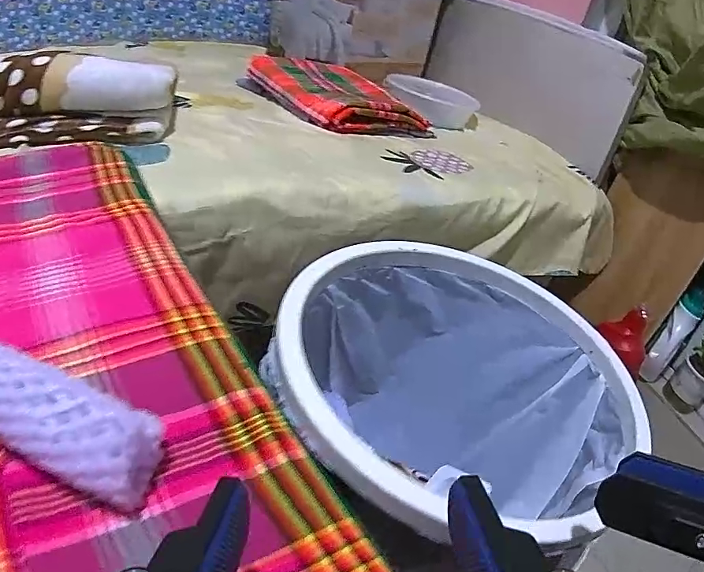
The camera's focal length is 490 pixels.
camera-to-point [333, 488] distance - 19.0 cm.
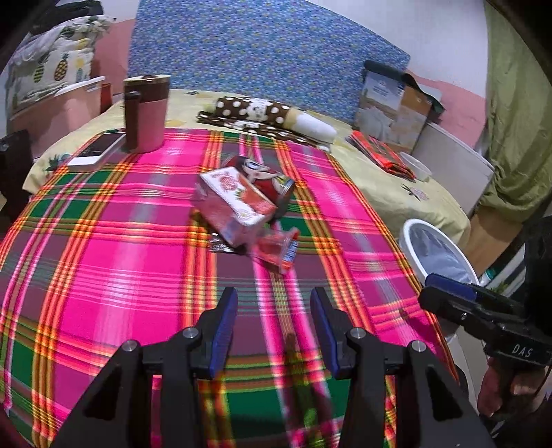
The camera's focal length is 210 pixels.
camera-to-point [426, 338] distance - 17.9 cm.
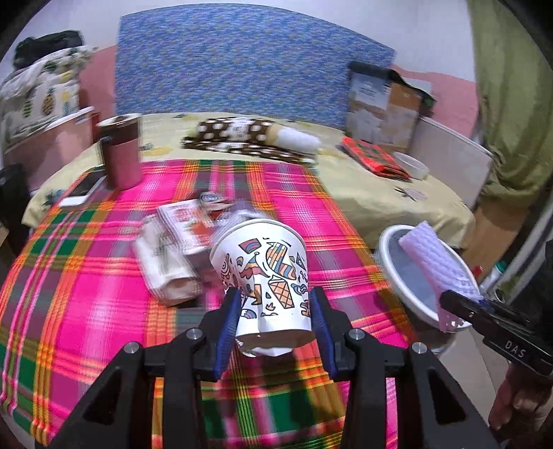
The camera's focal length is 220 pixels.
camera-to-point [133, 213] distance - 28.8 cm.
